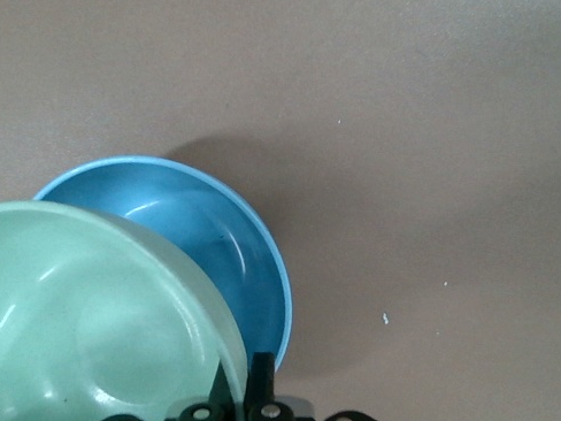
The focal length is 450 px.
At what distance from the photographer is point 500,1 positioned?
0.686ft

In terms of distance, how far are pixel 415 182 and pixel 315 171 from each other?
52 millimetres

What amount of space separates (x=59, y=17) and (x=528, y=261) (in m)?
0.28

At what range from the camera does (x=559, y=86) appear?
0.21 metres

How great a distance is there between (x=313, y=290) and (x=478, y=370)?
104mm

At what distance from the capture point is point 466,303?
24.1cm

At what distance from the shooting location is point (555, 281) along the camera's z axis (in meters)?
0.23

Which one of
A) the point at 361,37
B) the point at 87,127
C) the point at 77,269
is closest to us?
the point at 77,269

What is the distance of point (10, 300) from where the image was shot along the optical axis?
0.17 metres

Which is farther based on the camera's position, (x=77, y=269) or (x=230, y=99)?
(x=230, y=99)

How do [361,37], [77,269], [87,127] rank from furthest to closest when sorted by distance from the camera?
1. [87,127]
2. [361,37]
3. [77,269]

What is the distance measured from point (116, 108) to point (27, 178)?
0.222 ft

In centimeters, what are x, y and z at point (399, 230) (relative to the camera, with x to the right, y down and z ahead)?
(6.3, 1.1, 23.6)

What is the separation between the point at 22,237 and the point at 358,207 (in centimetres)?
15.5

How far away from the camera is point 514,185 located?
0.23m

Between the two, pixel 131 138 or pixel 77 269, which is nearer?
pixel 77 269

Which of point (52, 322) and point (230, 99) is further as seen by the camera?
point (230, 99)

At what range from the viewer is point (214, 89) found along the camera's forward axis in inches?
9.01

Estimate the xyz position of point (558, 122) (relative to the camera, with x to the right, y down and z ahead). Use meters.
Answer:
(0.136, -0.043, 0.218)

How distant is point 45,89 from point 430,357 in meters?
0.26

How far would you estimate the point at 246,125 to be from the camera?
0.23 m

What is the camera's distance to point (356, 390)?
258 mm

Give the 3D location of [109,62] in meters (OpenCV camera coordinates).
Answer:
(-0.089, -0.077, 0.230)
